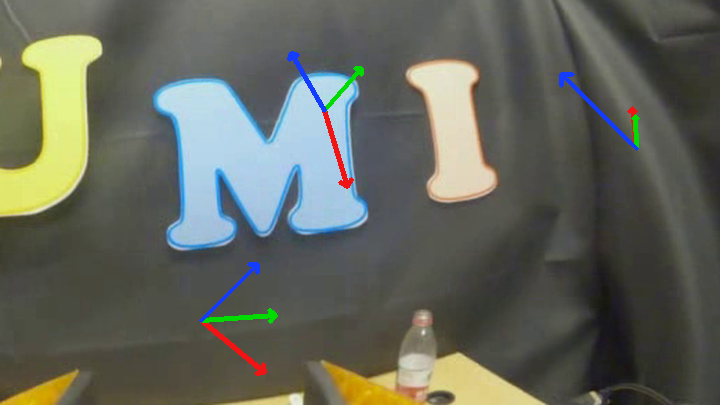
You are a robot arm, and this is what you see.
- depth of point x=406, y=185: 911 mm
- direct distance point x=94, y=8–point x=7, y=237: 521 mm
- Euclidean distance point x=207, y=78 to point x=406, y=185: 461 mm
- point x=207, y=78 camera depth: 744 mm
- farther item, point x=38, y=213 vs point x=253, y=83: point x=253, y=83
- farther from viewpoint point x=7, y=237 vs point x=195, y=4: point x=195, y=4
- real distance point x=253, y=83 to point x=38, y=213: 480 mm
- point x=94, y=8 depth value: 646 mm
